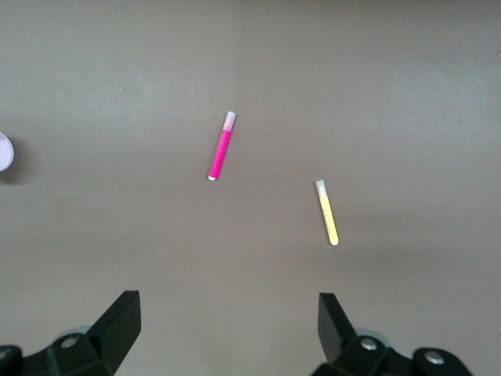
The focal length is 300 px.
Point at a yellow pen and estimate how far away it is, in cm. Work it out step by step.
Pixel: (321, 184)
Edge pixels: (319, 180), (335, 244)
Size in pixels = √((335 - 319)² + (244 - 180)²) = 66 px
Actual size ≈ 13.2 cm
Distance = focal length · actual size / size in pixels = 300 · 13.2 / 66 = 60.0 cm
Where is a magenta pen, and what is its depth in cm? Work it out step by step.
Pixel: (230, 117)
Edge pixels: (211, 180), (232, 112)
Size in pixels = √((232 - 211)² + (180 - 112)²) = 71 px
Actual size ≈ 13.4 cm
Distance = focal length · actual size / size in pixels = 300 · 13.4 / 71 = 56.6 cm
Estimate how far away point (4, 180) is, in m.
0.597
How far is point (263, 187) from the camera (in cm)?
59.3
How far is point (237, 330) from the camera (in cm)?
64.0
